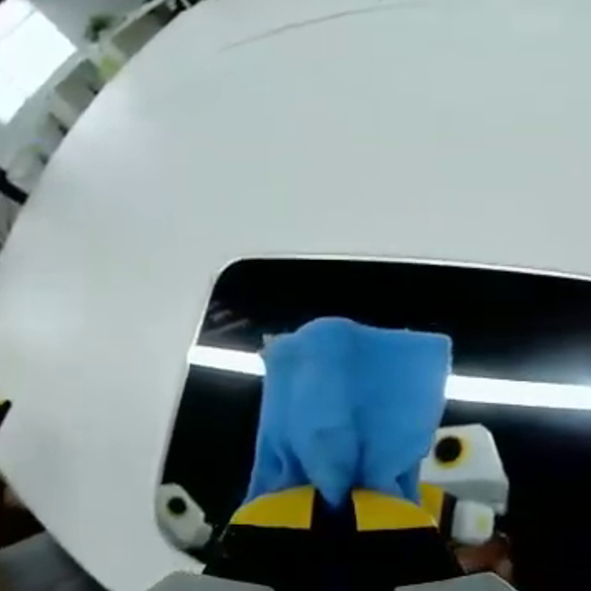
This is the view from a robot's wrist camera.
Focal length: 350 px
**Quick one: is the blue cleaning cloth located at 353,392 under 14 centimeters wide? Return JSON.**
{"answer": true}

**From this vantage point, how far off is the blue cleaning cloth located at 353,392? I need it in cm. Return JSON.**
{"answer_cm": 11.1}

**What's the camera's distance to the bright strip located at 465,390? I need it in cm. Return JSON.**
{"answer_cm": 12.8}

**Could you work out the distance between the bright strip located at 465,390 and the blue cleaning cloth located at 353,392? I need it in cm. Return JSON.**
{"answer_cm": 5.0}

